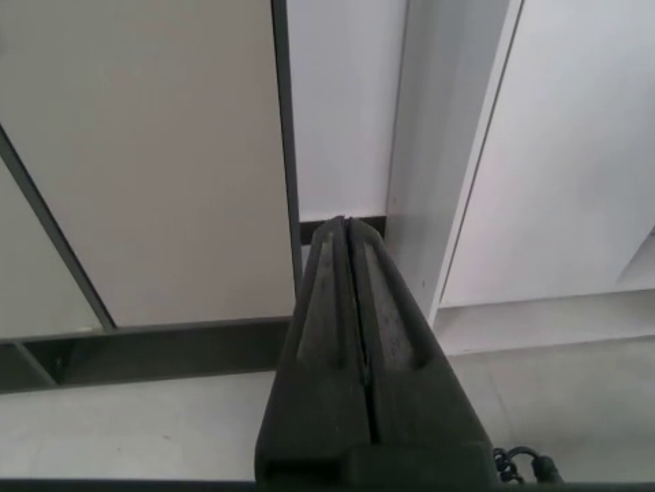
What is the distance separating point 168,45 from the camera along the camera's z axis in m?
0.315

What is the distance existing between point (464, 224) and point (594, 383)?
35.8 cm

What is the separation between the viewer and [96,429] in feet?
1.889

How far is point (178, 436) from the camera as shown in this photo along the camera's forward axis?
0.573 metres

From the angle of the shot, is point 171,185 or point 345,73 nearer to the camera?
point 171,185

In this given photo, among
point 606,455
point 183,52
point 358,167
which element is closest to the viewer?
point 183,52

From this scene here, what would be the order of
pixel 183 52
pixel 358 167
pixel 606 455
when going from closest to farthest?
pixel 183 52, pixel 606 455, pixel 358 167

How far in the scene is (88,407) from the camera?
595 mm

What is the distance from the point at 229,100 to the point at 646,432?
2.159ft

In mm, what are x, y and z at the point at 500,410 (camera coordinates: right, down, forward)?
(235, 224, 611)

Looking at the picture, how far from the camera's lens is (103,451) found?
1.826 ft

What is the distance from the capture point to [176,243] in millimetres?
445

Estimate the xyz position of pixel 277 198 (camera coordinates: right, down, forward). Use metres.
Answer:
(-0.047, -0.044, 0.422)

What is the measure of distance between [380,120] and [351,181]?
0.112m

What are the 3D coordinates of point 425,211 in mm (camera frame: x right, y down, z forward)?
(121, -43, 559)

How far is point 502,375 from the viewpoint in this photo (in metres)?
0.648

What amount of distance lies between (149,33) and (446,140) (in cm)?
29.8

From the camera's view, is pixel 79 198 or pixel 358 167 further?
pixel 358 167

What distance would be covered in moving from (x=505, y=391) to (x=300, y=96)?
503mm

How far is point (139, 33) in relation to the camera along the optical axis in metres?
0.307

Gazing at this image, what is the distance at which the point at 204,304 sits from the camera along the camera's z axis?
0.514 meters

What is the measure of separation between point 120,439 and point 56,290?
22.8cm
